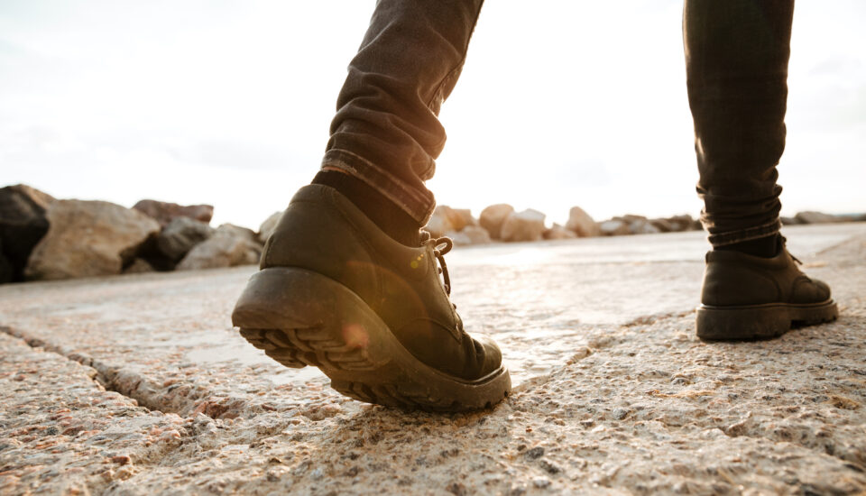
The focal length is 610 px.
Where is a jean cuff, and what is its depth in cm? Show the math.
Location: (383, 183)
Endpoints: (327, 151), (432, 211)
Apparent span = sqrt((432 - 327)^2 + (211 - 151)^2) = 121 px
Physical span ≈ 11.5 cm
Depth = focal length * physical span / apparent span = 610 * 11.5 / 121 = 58.0 cm
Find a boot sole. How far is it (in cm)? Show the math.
Location: (351, 345)
Endpoints: (243, 294), (492, 405)
Apparent span = sqrt((492 - 243)^2 + (405 - 294)^2) = 273 px
Physical span ≈ 23.6 cm
Depth = focal length * physical span / apparent span = 610 * 23.6 / 273 = 52.7 cm
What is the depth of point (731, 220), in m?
0.84
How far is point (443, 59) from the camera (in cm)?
60.7
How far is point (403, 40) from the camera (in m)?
0.59
